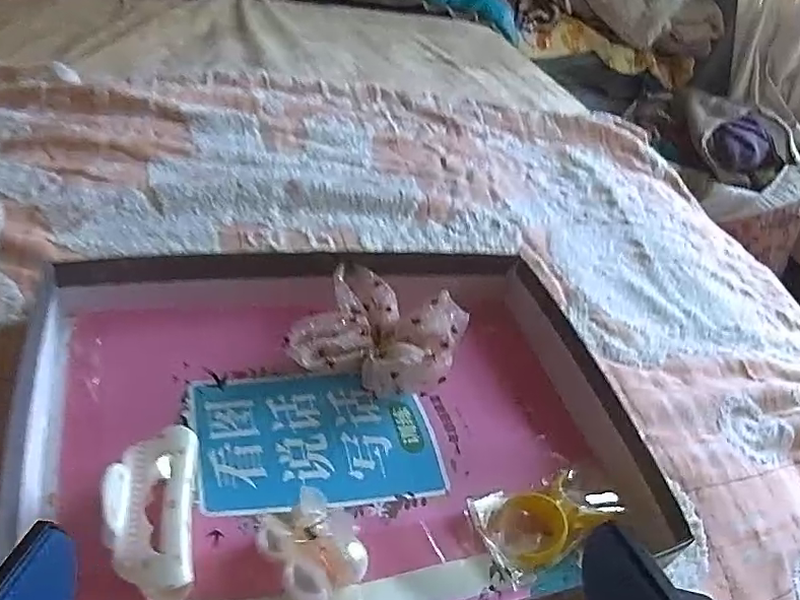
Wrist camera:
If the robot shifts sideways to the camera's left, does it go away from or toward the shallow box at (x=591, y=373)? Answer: Away from
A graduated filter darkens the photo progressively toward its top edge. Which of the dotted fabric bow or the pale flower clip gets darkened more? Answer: The dotted fabric bow
